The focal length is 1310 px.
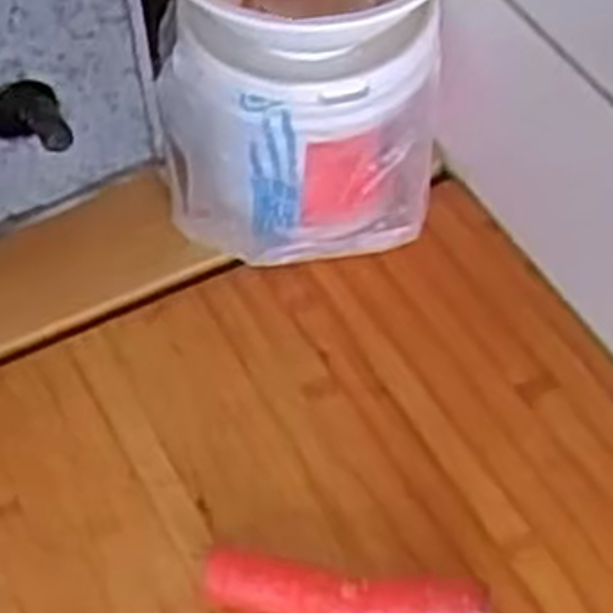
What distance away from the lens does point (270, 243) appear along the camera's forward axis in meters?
0.69

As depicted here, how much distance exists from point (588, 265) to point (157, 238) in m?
0.23

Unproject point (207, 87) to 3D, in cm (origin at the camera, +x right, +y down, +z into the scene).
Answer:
(-4.7, -10.5, 62.2)

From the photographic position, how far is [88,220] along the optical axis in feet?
2.25

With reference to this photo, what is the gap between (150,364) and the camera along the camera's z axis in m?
0.66

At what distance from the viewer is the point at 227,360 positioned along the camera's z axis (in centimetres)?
66.1

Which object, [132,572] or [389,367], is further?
[389,367]

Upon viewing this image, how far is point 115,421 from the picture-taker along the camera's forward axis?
0.64 metres

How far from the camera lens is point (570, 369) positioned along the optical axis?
665mm

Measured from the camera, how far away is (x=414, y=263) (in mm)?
702

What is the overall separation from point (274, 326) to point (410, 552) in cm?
14.0

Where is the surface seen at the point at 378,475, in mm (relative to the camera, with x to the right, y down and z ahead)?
(34, 80, 624)

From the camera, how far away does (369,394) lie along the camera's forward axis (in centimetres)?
64.8

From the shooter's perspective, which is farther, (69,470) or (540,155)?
(540,155)

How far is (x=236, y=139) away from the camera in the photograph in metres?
0.64

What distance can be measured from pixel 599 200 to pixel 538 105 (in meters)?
0.06

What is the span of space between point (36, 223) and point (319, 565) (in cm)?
23.3

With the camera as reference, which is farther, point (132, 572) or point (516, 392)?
point (516, 392)

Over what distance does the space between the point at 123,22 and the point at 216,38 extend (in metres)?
0.04

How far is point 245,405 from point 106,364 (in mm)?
75

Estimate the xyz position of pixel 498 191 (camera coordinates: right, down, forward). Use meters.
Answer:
(0.104, -0.062, 0.718)
